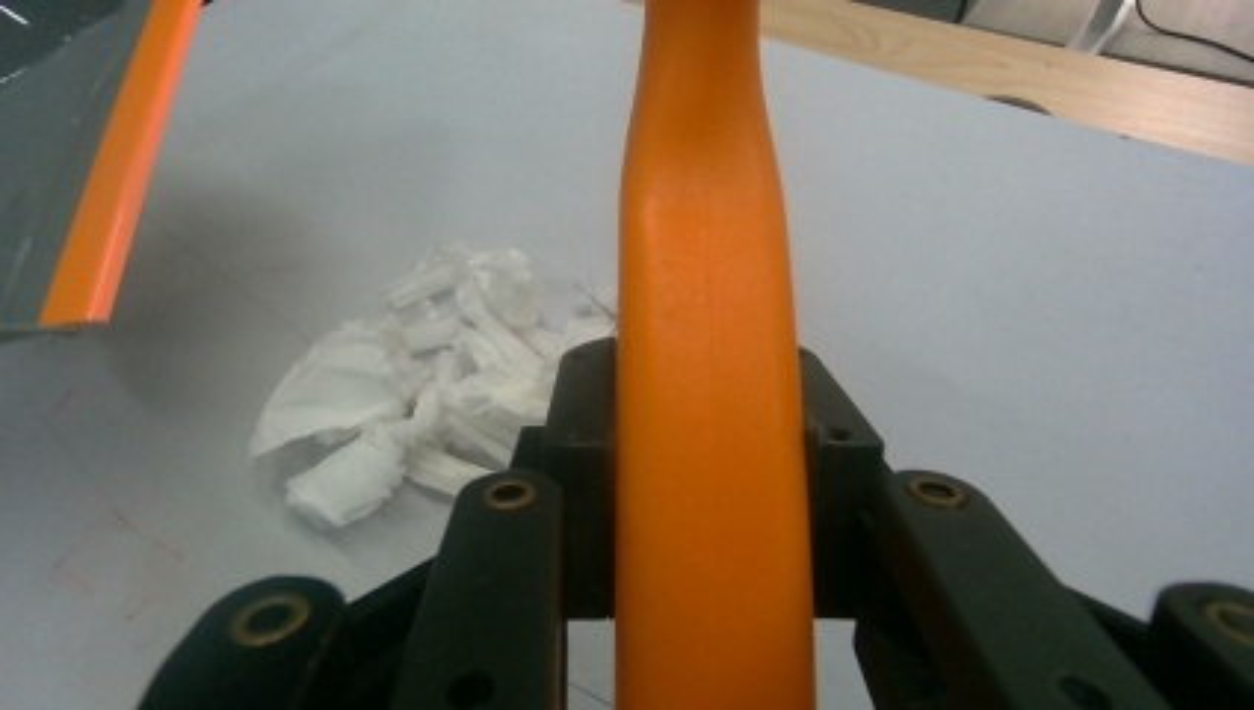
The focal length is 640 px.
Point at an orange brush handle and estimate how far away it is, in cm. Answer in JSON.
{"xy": [711, 604], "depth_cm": 7.2}
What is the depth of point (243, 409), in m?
0.260
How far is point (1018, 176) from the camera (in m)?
0.289
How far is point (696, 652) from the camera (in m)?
0.070
